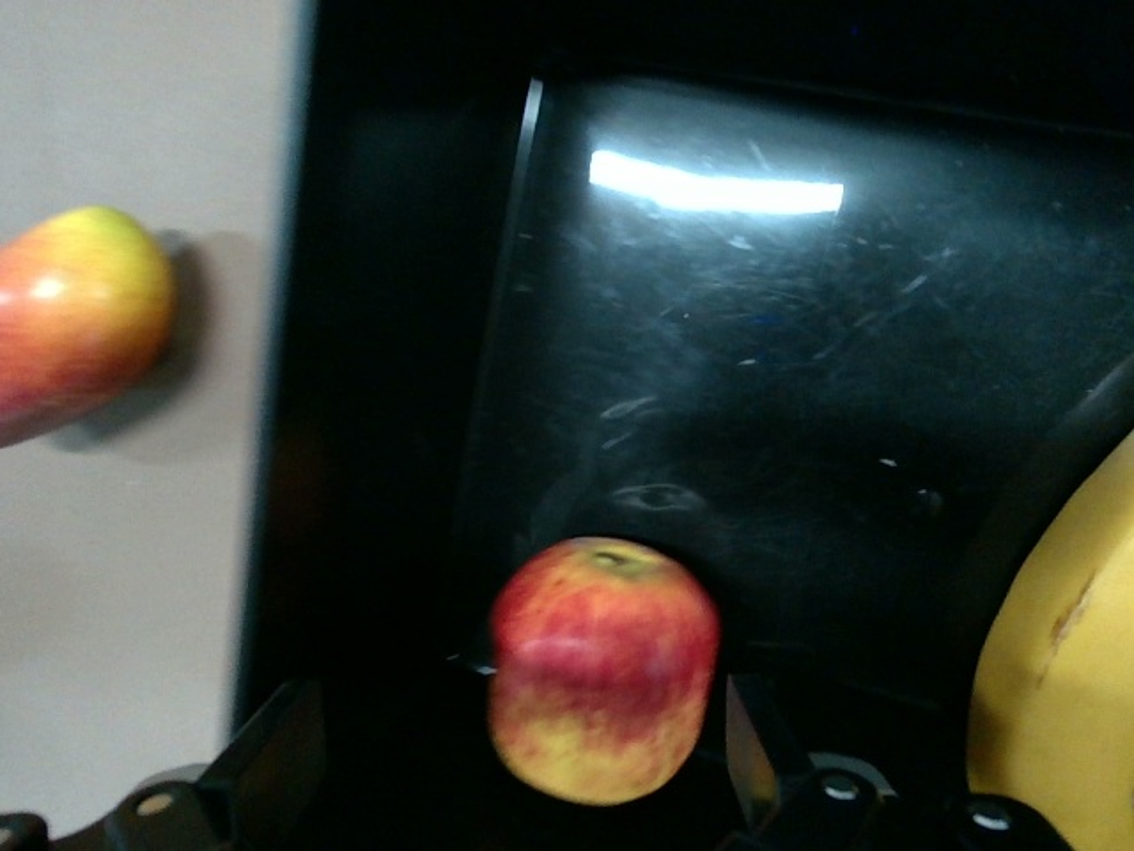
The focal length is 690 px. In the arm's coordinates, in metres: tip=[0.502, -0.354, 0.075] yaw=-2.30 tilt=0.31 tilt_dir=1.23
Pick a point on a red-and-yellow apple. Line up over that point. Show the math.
Red-and-yellow apple: pixel (603, 665)
Spot straight below the gripper: (555, 651)
Error right in the image ≈ 0.013 m
Error up in the image ≈ -0.002 m
Image right, in the arm's axes = (cos(yaw), sin(yaw)) = (cos(-2.30), sin(-2.30)) = (-0.666, -0.746)
Image up, in the arm's axes = (-sin(yaw), cos(yaw)) = (0.746, -0.666)
Move = error right · image right + error up · image up = 0.013 · (-0.666, -0.746) + (-0.002) · (0.746, -0.666) = (-0.010, -0.008) m
New position = tip + move = (0.502, -0.354) + (-0.010, -0.008) = (0.492, -0.362) m
Distance to move = √((-0.010)² + (-0.008)²) = 0.013 m
Lined up to begin with (within 0.02 m)? 0.013 < 0.02, so yes
